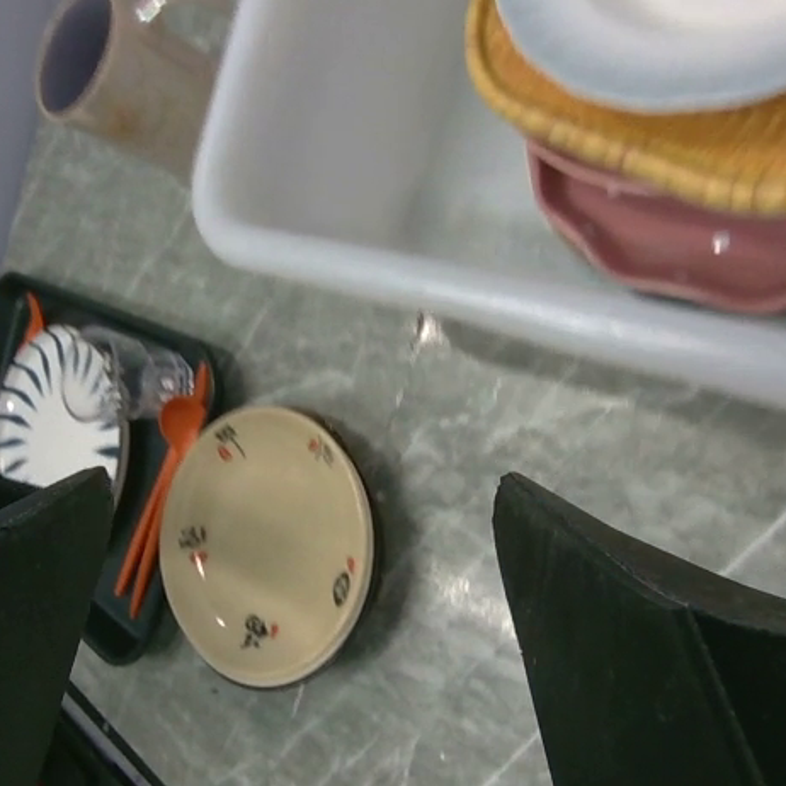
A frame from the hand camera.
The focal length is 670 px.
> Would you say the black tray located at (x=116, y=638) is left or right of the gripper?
left
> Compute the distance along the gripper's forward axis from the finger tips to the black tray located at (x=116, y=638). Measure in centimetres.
about 9.9 centimetres
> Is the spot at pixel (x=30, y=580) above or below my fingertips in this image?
below
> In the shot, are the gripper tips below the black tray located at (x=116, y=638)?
no
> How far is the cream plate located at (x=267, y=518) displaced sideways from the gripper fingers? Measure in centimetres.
left: 2.8 centimetres
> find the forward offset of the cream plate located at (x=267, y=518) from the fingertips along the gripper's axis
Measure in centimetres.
about 12.3 centimetres
